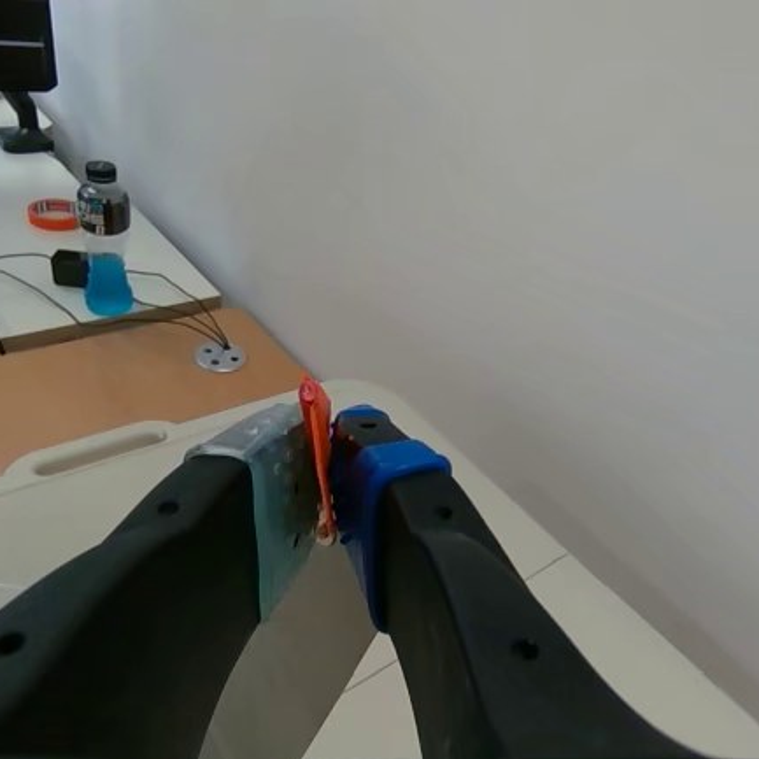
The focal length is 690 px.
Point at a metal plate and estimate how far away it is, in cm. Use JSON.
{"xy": [212, 358], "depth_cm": 100.4}
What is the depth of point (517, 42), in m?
0.605
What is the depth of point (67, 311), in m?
1.006
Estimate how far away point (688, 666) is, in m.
0.481
